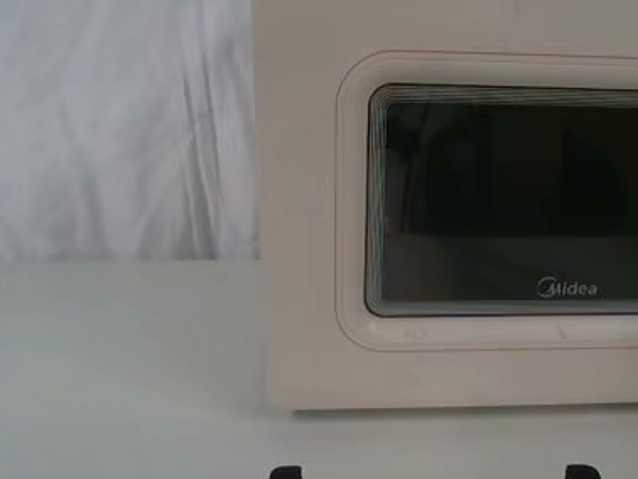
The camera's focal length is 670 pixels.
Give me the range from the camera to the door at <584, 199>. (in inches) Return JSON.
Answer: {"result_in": 13.3}
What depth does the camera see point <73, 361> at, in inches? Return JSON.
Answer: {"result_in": 18.6}
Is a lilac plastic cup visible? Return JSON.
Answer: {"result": false}
